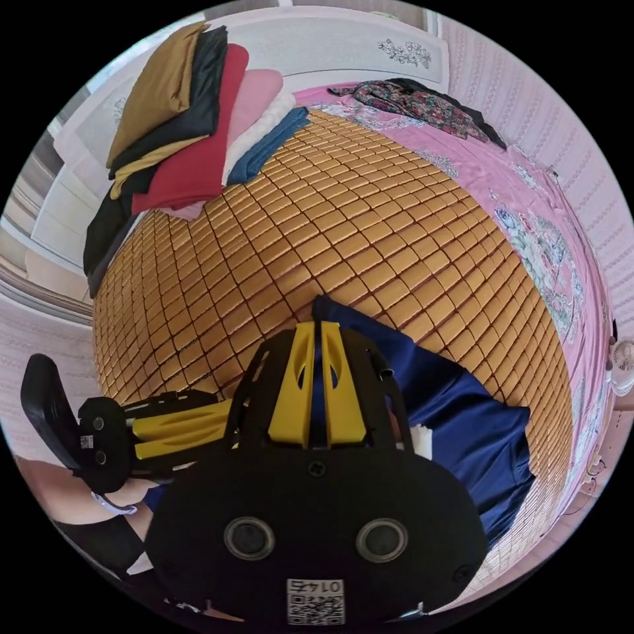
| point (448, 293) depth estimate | 188 millimetres |
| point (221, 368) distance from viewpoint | 188 millimetres |
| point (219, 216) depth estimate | 243 millimetres |
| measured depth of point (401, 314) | 187 millimetres |
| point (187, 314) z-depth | 208 millimetres |
